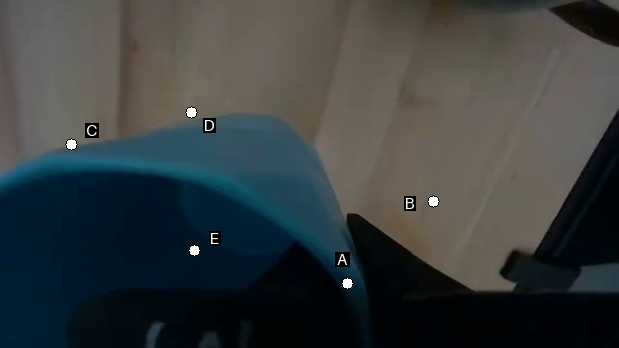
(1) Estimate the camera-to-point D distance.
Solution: 0.213 m
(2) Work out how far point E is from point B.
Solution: 0.178 m
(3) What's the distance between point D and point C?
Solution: 0.089 m
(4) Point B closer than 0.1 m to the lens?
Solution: no
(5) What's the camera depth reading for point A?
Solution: 0.064 m
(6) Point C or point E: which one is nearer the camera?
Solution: point E
